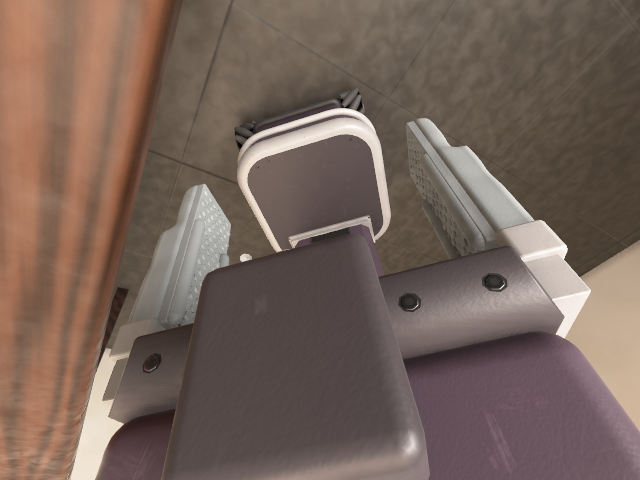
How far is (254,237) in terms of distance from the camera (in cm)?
134.0

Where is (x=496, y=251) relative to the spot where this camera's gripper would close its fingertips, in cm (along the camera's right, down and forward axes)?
(4.4, 3.2, -8.4)

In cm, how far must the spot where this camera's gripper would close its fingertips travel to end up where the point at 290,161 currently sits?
70.8

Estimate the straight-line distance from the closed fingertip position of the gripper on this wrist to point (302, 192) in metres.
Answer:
0.762

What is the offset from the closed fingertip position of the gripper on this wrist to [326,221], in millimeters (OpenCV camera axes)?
(25, -27, 838)

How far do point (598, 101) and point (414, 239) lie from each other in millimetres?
782

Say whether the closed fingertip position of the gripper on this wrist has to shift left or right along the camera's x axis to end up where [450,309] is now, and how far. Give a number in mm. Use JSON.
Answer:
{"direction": "right", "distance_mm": 31}

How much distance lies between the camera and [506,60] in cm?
95.5

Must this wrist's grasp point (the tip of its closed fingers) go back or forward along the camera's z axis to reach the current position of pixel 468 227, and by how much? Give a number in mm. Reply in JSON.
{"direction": "back", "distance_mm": 63}

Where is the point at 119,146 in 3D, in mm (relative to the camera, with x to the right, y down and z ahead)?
(-151, -70, 241)

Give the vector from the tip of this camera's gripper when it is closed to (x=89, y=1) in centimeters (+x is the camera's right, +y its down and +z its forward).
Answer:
(-12.5, -10.4, 2.5)

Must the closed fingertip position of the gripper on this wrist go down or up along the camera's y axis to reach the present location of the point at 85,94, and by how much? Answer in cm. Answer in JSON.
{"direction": "up", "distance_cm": 6.7}

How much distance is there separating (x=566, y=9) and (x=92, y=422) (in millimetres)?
2440

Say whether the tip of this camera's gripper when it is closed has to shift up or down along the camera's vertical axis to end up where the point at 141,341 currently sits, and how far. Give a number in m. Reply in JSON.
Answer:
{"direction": "down", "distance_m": 0.055}

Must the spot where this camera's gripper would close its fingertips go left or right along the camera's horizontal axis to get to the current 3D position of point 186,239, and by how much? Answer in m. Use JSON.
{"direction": "left", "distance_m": 0.047}

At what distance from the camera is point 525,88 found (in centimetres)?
102.0

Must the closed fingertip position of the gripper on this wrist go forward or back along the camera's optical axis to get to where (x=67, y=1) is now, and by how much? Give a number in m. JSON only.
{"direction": "forward", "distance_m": 0.024}

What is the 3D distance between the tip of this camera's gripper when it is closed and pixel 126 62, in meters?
0.152

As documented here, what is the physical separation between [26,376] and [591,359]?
7.249ft

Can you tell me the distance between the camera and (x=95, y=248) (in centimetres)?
30.6
